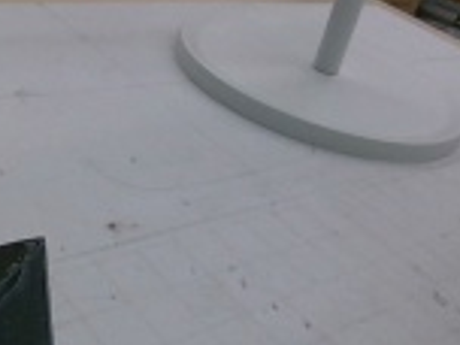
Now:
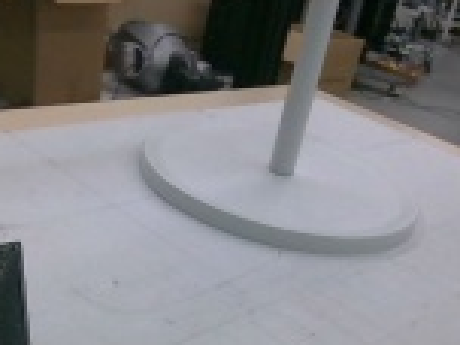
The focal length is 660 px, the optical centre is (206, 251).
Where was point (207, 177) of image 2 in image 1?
[244, 66]
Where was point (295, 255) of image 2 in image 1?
[328, 155]
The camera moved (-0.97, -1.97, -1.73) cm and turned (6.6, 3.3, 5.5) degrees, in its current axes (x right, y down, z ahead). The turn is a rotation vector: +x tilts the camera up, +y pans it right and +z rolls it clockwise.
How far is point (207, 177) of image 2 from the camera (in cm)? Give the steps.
Match in image 1: (244, 66)
Lens distortion: small
With the camera's turn undone = (244, 66) rotated by (-6.6, -3.3, -5.5) degrees = (192, 145)
Disparity in y = 145 - 177 = -32 px
Pixels from centre = 145 - 251 = -106 px
Depth = (focal length · move down - pixels from centre · move ahead) / disparity = (660 · (-1.97) - (-106) · (-1.73)) / (-32) = (-1300.2 - 183.38) / (-32) = -1483.58 / (-32) = 46.4 cm
